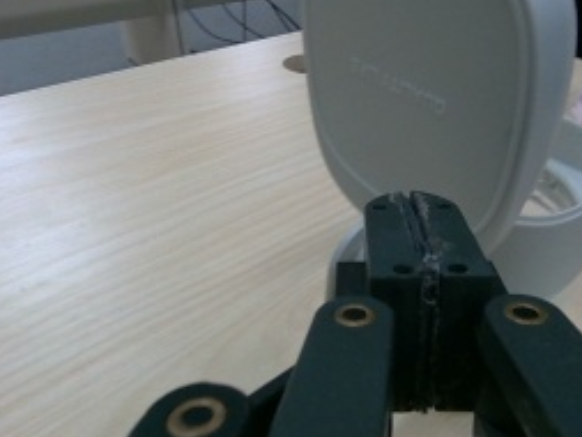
Input: Compare pixel [194, 104] with pixel [435, 155]: which one is closer to the camera? Tell me briefly.
Output: For pixel [194, 104] versus pixel [435, 155], closer to the camera is pixel [435, 155].
Input: Compare pixel [516, 60] with pixel [8, 5]: which one is closer to the camera? Tell me briefly.
Output: For pixel [516, 60] versus pixel [8, 5], closer to the camera is pixel [516, 60].
Input: Compare pixel [40, 281] with pixel [412, 24]: which one is closer to the camera? Tell me briefly.
Output: For pixel [40, 281] versus pixel [412, 24], closer to the camera is pixel [412, 24].
